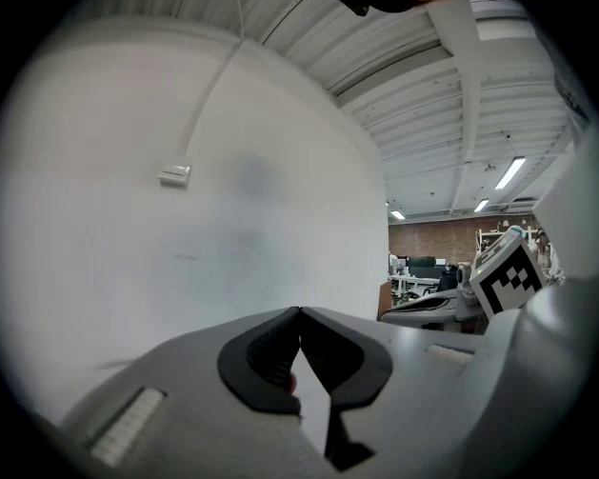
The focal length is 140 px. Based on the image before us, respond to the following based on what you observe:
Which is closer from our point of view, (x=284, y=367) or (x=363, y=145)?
(x=284, y=367)

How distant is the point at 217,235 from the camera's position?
1.453 feet

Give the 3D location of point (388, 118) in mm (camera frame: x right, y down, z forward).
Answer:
(1060, -1447, 1248)

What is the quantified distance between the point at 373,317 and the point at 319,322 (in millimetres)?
1621

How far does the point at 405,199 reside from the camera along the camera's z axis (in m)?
3.649

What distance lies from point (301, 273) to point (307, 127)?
866mm

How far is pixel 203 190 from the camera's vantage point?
412mm

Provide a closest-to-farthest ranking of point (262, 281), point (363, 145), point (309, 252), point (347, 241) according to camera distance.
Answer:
point (262, 281)
point (309, 252)
point (347, 241)
point (363, 145)

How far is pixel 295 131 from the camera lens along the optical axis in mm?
690

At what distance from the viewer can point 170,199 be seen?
34.5cm

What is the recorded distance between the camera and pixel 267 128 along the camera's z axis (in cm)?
57.4

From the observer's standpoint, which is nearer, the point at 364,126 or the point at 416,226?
the point at 364,126

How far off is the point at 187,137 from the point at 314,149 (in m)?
0.671

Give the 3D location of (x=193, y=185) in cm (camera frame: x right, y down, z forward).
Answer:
(-34.6, -17.8, 39.1)

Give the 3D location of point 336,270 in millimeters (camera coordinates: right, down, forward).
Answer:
(231, 196, 864)

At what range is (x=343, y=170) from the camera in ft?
3.226

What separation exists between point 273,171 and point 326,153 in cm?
47.5

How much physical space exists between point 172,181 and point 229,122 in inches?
13.61

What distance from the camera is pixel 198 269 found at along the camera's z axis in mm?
397

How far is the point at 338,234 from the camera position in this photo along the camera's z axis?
2.931 ft

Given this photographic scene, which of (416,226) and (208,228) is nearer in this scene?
(208,228)

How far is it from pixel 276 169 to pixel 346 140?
888mm

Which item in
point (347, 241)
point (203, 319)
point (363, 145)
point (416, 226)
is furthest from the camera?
point (416, 226)
